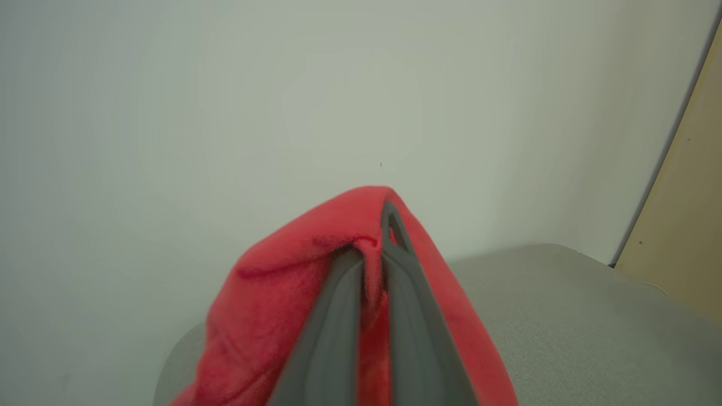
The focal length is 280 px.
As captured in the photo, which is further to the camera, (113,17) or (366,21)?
(366,21)

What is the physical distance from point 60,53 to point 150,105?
0.096 metres

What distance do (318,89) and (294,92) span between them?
3.6 cm

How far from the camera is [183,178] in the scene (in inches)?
15.87

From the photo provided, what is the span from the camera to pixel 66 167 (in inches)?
13.39

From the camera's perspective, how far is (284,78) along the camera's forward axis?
382mm

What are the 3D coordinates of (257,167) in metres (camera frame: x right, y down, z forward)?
(-0.165, -0.052, 0.434)

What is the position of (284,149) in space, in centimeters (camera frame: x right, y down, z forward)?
(-12.2, -8.0, 43.5)

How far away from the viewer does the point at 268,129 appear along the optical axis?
41.1 cm

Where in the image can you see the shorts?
(271, 316)

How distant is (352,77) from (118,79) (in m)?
0.295

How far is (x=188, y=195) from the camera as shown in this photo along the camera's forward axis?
417 mm

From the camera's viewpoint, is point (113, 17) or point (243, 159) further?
point (243, 159)

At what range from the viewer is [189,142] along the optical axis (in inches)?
15.00

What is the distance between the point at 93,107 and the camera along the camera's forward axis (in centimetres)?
32.0

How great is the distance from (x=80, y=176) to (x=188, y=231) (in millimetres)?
153

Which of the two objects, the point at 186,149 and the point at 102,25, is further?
the point at 186,149

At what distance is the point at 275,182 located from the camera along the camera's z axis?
0.457 m

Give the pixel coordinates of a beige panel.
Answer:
[688, 214]
